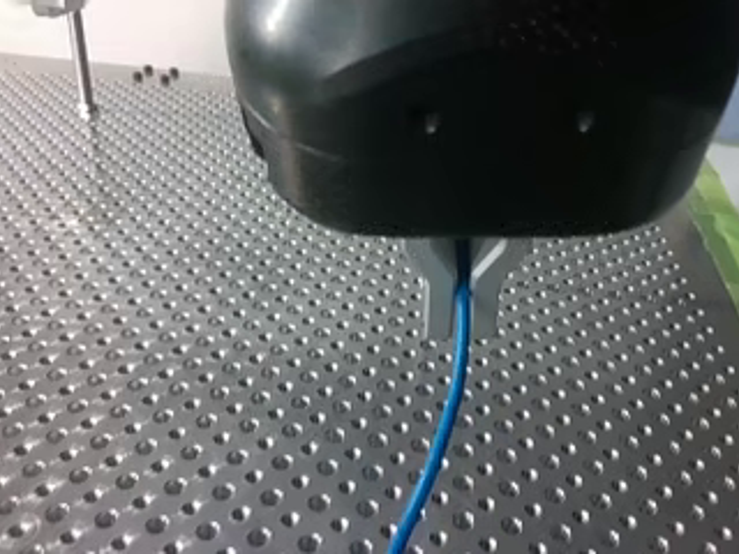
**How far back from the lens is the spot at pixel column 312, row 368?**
about 36.6 centimetres

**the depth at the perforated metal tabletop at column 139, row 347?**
about 37.8 centimetres

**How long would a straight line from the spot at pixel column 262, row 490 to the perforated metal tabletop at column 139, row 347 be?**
about 12.5 centimetres

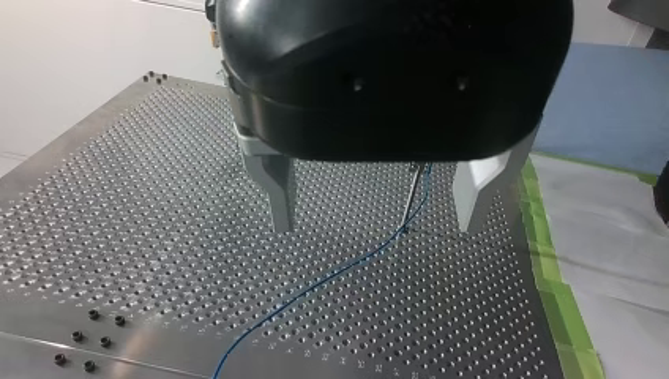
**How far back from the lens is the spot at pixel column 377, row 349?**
about 54.7 centimetres

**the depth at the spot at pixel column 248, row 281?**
about 60.3 centimetres

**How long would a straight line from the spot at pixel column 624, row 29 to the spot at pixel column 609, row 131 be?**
about 49.7 centimetres

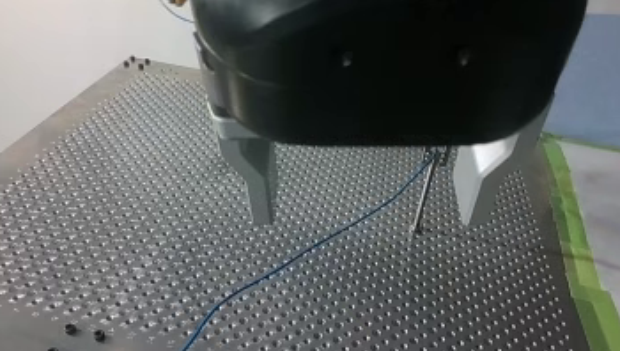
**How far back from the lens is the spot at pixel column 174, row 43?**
about 156.4 centimetres

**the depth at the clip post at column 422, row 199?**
about 69.3 centimetres

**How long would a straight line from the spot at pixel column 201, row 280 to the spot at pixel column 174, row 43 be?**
about 111.0 centimetres

